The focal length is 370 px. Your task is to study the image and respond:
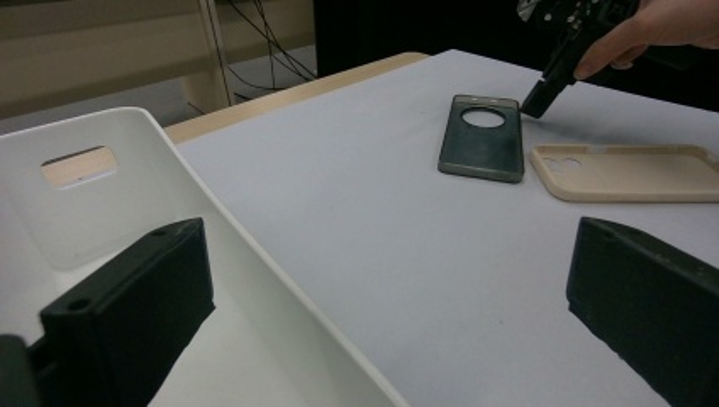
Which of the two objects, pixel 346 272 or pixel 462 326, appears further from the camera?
pixel 346 272

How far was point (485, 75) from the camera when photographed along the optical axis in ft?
1.82

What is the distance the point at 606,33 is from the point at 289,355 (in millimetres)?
360

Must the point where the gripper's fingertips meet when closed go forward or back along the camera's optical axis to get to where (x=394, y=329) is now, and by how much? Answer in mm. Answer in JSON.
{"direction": "forward", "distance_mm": 109}

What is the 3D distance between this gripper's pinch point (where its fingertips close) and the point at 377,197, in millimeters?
214

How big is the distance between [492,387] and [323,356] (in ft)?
0.38

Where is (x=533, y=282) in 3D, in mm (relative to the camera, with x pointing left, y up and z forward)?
(-120, -54, 252)

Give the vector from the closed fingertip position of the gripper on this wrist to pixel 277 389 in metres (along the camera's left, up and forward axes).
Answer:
(0.052, -0.089, 0.077)

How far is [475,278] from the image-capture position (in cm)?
25.4

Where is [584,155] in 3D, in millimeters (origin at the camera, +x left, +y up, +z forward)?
(-231, 50, 375)

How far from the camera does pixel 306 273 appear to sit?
0.844ft

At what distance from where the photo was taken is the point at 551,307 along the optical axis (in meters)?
0.24

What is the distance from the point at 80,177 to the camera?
39.3 cm

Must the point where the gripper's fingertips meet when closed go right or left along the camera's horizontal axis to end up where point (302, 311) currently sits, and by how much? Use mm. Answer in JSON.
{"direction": "left", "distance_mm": 29}

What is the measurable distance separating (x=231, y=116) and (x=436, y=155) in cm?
28.9

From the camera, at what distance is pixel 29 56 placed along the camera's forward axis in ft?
4.00

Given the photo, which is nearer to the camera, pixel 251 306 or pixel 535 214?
pixel 251 306

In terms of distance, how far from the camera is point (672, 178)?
33.8 cm

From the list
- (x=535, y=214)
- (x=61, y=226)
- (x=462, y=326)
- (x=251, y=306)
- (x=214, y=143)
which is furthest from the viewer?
(x=214, y=143)

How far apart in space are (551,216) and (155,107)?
89.43 inches

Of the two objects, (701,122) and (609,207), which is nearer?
(609,207)

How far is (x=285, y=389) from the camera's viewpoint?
19.0 centimetres

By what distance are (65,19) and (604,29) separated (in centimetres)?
157.4

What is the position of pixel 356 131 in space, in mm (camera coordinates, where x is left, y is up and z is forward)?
(3, 83, 423)

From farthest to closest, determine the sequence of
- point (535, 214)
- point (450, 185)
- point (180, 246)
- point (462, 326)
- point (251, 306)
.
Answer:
1. point (450, 185)
2. point (535, 214)
3. point (462, 326)
4. point (251, 306)
5. point (180, 246)

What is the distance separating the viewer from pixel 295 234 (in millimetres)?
289

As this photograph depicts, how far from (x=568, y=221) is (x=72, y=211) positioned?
14.72 inches
